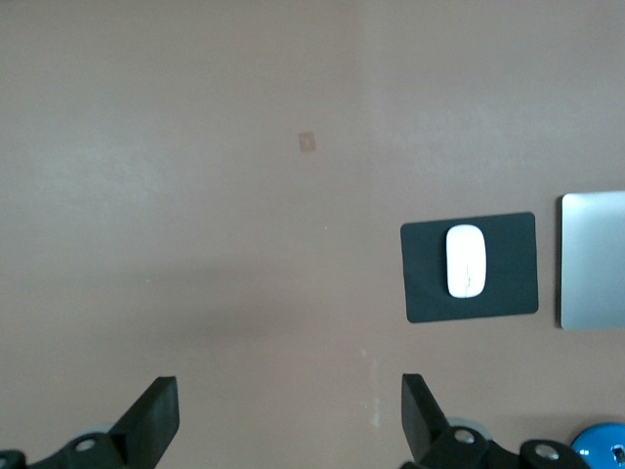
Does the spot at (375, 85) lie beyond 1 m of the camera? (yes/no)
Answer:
no
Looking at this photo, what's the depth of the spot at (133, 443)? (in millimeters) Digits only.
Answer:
115
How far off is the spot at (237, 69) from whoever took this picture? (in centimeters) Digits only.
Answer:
58.0
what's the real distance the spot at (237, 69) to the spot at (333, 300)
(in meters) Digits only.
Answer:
0.391
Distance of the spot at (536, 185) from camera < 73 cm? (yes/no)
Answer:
yes
